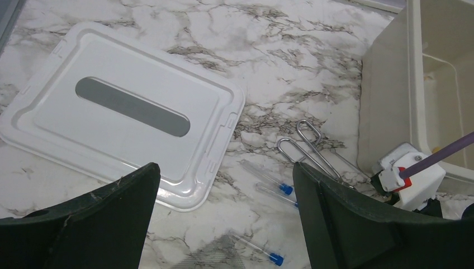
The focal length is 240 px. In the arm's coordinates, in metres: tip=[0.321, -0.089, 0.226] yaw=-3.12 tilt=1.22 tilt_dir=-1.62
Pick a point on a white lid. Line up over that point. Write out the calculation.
White lid: pixel (119, 109)
Spot straight below the gripper: (203, 199)
Offset right in the picture ≈ -0.125 m
Offset up in the picture ≈ 0.123 m
Picture right, in the arm's axes = (cos(yaw), sin(yaw)) = (cos(-3.12), sin(-3.12)) = (-1.000, -0.022)
Picture up, in the arm's axes = (-sin(yaw), cos(yaw)) = (0.022, -1.000)
Move = offset right · picture right + offset up · picture up = -0.125 · (-1.000, -0.022) + 0.123 · (0.022, -1.000) = (0.128, -0.120) m
Target = tip + move = (0.321, -0.089) + (0.128, -0.120) = (0.449, -0.209) m
Length of the move = √(0.128² + (-0.120)²) = 0.175 m
Lined up before the move (within 0.02 m)? 0.175 ≥ 0.02, so no
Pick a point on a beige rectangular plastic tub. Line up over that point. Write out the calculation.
Beige rectangular plastic tub: pixel (417, 99)
Spot straight below the gripper: (203, 199)
Offset right in the picture ≈ 0.237 m
Offset up in the picture ≈ 0.105 m
Picture right, in the arm's axes = (cos(yaw), sin(yaw)) = (cos(-3.12), sin(-3.12)) = (-1.000, -0.022)
Picture up, in the arm's axes = (-sin(yaw), cos(yaw)) = (0.022, -1.000)
Move = offset right · picture right + offset up · picture up = 0.237 · (-1.000, -0.022) + 0.105 · (0.022, -1.000) = (-0.235, -0.110) m
Target = tip + move = (0.321, -0.089) + (-0.235, -0.110) = (0.086, -0.199) m
Length of the move = √((-0.235)² + (-0.110)²) = 0.259 m
Lined up before the move (within 0.02 m)? 0.259 ≥ 0.02, so no
